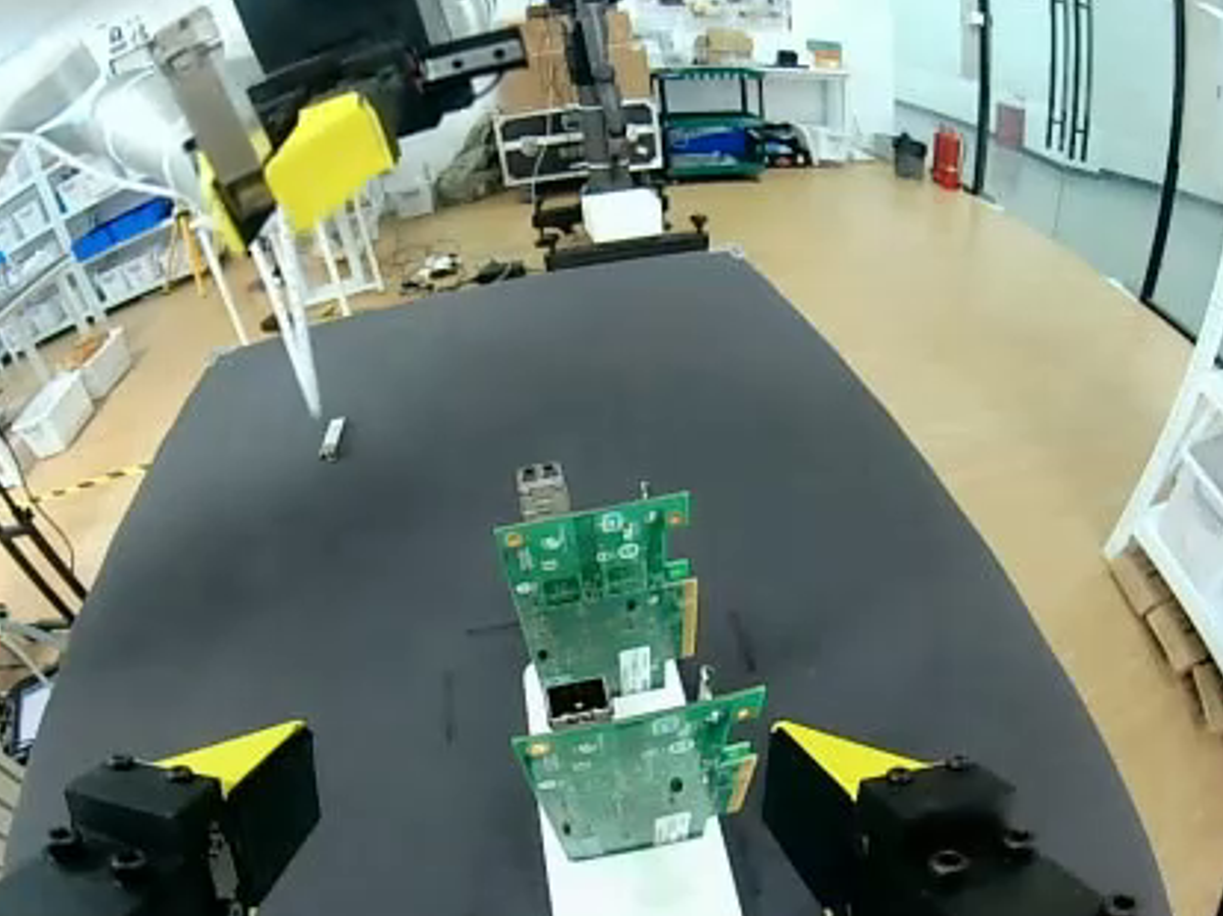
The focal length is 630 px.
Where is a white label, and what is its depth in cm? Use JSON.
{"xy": [633, 666], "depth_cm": 26.5}
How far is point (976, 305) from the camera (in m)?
2.028
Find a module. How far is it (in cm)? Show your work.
Pixel: (598, 592)
Edges: (522, 625), (695, 585)
Size in pixels = √((695 − 522)² + (625 − 585)²) = 178 px
Real size ≈ 6.8 cm
Distance = focal length × real size ÷ size in pixels = 630 × 6.8 ÷ 178 = 24.1 cm
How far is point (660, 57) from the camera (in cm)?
316.6
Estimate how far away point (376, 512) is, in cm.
44.5
